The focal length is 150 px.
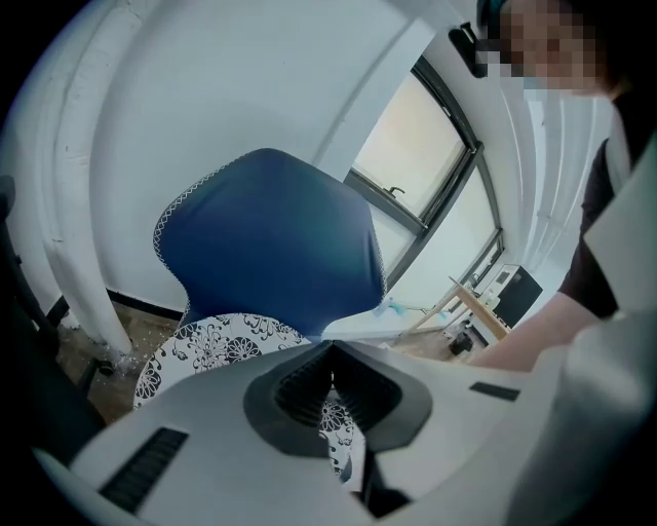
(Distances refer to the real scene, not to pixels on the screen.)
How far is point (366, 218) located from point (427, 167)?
0.927 m

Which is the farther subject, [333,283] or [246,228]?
[333,283]

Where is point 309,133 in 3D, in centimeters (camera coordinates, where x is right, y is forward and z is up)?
(-5.1, 35.0, 35.9)

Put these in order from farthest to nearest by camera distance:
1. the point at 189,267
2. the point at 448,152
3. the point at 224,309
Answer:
the point at 448,152, the point at 224,309, the point at 189,267

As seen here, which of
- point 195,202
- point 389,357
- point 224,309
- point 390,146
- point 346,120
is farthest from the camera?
point 390,146

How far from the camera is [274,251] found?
0.276 m

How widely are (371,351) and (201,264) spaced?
29.5 cm

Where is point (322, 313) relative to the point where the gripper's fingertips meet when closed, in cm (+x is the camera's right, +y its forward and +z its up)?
(-2.1, 27.8, -7.6)

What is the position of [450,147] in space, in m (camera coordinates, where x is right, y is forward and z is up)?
(0.853, 0.760, 0.813)

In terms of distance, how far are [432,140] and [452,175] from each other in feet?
1.014

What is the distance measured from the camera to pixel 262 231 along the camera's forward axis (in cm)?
25.5

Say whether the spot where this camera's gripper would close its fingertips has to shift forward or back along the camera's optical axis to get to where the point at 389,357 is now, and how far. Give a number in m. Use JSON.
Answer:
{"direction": "back", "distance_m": 0.030}

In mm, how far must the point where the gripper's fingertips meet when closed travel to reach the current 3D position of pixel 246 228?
227

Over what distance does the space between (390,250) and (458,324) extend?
119.21 inches

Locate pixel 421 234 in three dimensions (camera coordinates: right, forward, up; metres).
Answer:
(0.712, 1.067, 0.220)

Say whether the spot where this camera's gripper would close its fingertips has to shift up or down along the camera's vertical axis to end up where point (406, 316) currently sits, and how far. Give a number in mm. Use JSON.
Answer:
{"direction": "down", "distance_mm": 545}

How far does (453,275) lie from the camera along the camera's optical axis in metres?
1.744

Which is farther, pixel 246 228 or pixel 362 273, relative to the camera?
pixel 362 273

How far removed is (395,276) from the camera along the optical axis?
123.9 centimetres

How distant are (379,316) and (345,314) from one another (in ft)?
3.583

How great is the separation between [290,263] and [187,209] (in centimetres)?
20.1

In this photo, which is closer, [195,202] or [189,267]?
[195,202]

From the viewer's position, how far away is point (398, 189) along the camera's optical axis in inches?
32.92

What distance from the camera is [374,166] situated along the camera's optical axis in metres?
0.758

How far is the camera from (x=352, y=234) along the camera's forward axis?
1.068 feet

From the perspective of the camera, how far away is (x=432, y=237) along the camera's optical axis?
3.819 ft

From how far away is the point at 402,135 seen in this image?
674mm
